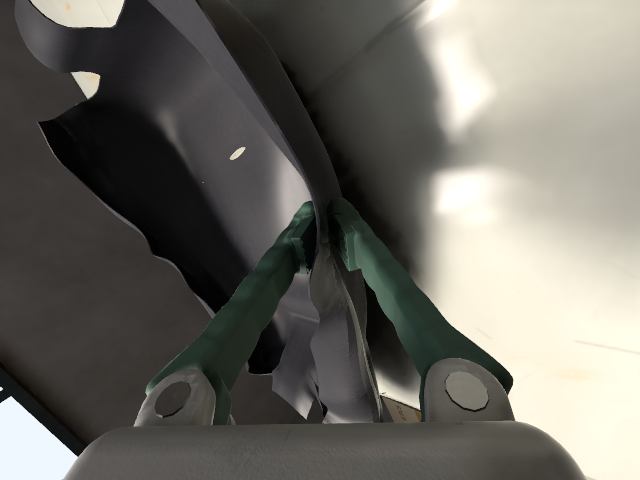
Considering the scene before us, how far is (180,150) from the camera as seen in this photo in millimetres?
367

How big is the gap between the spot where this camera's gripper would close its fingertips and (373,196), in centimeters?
6.1

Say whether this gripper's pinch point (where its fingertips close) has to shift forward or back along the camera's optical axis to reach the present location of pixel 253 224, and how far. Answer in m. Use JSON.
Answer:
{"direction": "forward", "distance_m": 0.146}

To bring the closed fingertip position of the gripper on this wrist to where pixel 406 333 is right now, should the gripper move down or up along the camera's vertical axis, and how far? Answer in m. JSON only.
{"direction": "down", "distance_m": 0.046}

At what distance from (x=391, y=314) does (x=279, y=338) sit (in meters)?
0.408

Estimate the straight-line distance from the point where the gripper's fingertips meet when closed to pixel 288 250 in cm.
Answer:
4.9

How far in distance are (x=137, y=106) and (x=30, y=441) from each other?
5.694ft

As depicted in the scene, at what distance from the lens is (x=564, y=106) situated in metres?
0.125

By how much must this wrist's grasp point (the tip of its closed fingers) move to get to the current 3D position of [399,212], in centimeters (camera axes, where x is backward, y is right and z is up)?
(-3.3, 5.9, 0.9)

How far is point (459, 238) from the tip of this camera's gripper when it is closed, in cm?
9.9

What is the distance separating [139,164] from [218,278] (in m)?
0.199

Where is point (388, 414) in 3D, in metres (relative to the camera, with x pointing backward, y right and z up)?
(-1.891, 0.498, -1.268)

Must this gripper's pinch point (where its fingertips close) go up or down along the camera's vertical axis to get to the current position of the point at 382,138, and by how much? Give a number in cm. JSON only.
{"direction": "up", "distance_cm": 6.0}

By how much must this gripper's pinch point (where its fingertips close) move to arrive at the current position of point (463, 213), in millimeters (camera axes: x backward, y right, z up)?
(-3, 94, 5)

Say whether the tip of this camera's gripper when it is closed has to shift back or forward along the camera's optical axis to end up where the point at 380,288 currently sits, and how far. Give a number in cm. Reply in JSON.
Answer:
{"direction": "back", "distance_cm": 6.6}

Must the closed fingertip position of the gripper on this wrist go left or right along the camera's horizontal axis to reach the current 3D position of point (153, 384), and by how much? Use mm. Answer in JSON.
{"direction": "left", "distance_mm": 55}

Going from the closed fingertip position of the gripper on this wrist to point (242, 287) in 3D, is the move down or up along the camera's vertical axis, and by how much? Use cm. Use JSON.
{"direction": "down", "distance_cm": 3.4}

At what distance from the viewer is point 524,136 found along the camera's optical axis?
139 millimetres

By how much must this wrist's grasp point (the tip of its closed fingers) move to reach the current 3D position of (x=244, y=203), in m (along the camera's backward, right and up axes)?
(-0.144, -0.098, 0.032)

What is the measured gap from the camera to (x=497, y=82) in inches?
5.31
